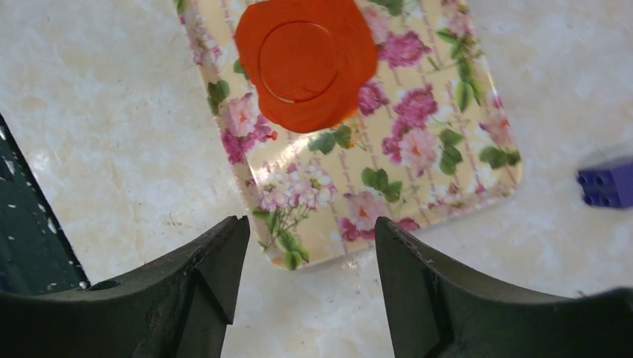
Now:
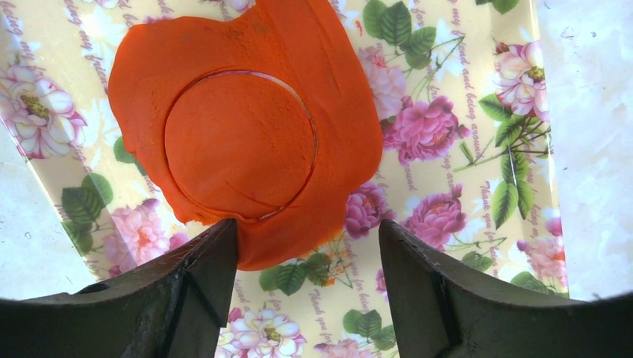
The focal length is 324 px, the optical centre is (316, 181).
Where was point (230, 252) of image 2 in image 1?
on the gripper
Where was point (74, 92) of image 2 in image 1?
[218, 38]
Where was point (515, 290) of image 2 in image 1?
on the gripper
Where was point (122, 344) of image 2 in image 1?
on the gripper
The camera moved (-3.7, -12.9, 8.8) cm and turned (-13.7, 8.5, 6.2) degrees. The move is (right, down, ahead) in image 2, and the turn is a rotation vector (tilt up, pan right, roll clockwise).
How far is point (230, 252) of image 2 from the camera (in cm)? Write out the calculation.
Same point in image 1: it moves with the camera, so can't triangulate
Depth by eye ≈ 13.1 cm
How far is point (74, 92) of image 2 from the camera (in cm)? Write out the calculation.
Same point in image 1: (218, 38)
Lens distortion: small
With the camera's turn undone = (218, 38) rotated by (13.7, -8.5, -6.2) degrees = (118, -65)
Disparity in y = -65 − 92 = -157 px
Pixels from centre = -65 − 181 = -246 px
Depth = (focal length × move down − pixels from centre × move ahead) / disparity = (324 × (-12.9) − (-246) × 8.8) / (-157) = (-4179.6 − (-2164.8)) / (-157) = -2014.8 / (-157) = 12.8 cm
